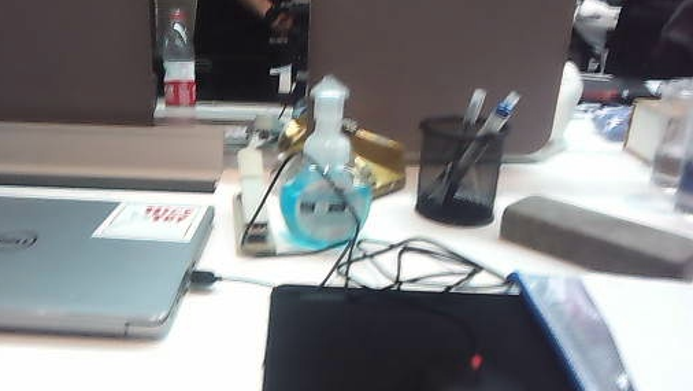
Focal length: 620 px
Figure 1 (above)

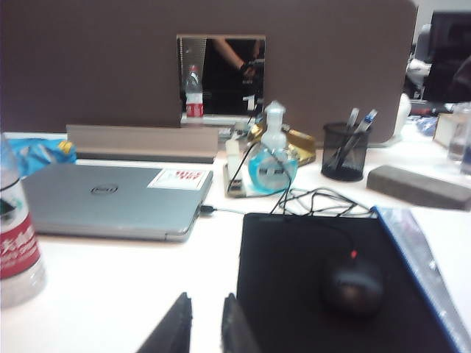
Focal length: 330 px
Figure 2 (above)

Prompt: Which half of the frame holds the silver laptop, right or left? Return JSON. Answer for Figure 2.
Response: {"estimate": "left"}

